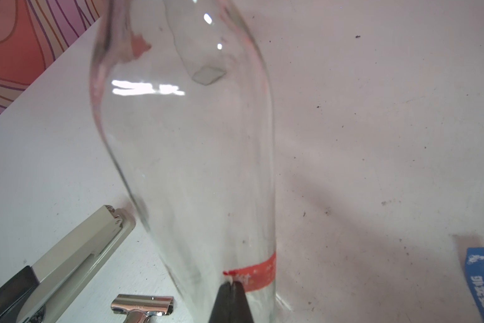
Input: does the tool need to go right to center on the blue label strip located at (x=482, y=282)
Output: yep
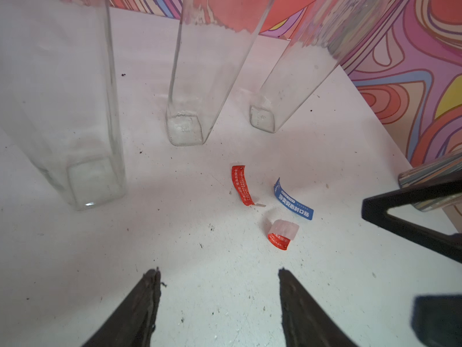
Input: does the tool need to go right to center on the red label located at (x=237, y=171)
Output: yep
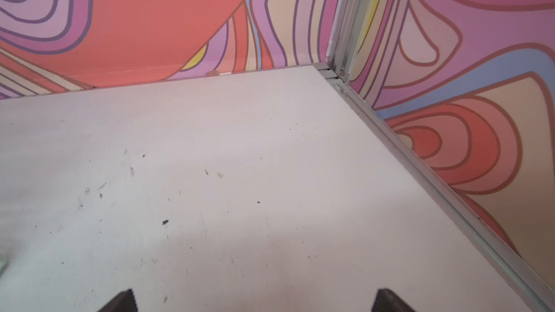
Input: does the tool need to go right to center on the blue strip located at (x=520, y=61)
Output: yep
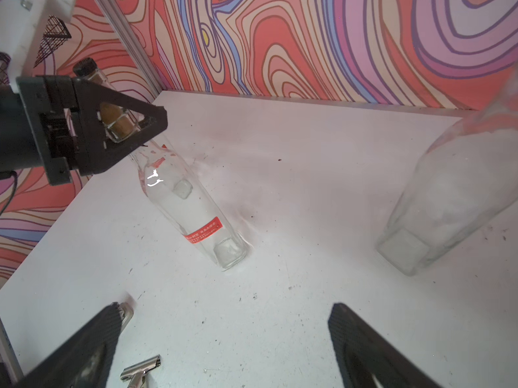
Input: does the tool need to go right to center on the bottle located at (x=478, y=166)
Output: yep
